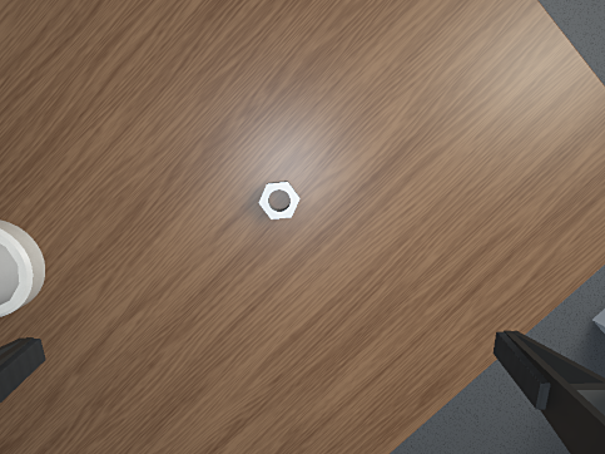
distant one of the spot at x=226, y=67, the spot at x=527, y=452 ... The spot at x=527, y=452.
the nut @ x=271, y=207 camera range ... 34 centimeters.
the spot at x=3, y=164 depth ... 33 centimeters.
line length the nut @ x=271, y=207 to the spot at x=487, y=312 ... 25 centimeters.
